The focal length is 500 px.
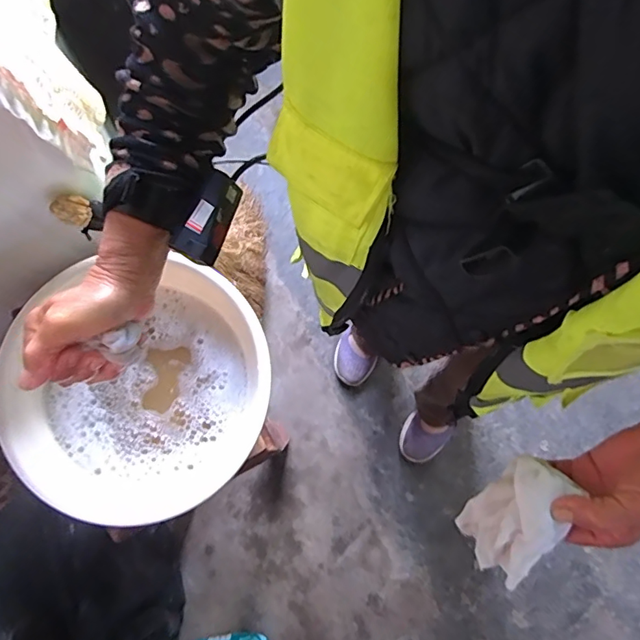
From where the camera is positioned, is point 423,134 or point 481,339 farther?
point 481,339

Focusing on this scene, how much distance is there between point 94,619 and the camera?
83.1 centimetres

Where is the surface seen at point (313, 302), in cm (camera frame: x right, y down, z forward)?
(-1.6, -4.4, 129.0)

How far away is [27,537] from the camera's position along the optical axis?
1039mm

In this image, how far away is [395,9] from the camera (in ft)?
0.595

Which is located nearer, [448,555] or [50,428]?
[50,428]

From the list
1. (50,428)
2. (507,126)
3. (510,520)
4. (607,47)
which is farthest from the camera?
(50,428)

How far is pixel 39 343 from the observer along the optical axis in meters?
0.355

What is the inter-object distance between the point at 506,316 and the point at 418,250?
0.076 m

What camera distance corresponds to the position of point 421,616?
3.766ft

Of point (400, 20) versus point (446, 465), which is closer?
point (400, 20)

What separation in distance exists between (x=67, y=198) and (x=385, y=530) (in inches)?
38.13

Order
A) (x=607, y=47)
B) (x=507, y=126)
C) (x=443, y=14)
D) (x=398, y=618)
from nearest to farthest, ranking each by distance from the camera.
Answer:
(x=607, y=47) → (x=443, y=14) → (x=507, y=126) → (x=398, y=618)

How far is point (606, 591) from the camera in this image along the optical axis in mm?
1175

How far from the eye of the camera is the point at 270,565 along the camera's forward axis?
3.775ft

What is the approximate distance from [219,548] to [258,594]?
13.8 centimetres

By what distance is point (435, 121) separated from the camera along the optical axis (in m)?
0.223

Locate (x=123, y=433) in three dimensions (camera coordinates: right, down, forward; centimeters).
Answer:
(-26.4, 15.1, 66.8)

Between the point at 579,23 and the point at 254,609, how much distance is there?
48.78 inches

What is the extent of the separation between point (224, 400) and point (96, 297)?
0.341 m

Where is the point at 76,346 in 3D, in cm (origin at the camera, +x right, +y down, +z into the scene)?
(-18.2, 2.0, 37.4)

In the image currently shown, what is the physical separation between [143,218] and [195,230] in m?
0.039

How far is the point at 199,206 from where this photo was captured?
37.5 cm
